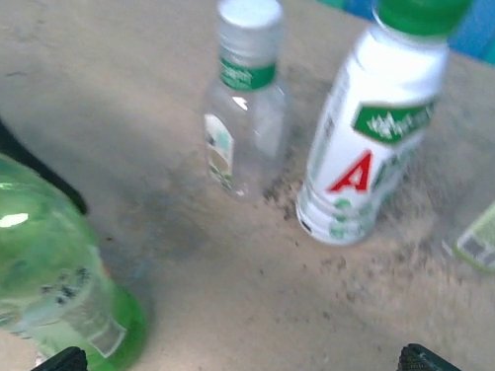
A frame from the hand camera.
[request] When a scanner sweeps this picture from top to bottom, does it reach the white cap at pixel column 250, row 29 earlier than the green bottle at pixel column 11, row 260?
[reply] yes
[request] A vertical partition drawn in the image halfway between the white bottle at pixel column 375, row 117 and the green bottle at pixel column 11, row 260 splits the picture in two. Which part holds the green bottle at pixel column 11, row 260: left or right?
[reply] left
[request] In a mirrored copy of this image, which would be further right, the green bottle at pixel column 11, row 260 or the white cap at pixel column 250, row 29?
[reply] the green bottle
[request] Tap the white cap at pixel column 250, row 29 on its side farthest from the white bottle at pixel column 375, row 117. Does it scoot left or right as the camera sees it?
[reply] right
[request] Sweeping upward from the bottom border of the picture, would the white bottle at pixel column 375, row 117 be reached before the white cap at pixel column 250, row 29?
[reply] yes
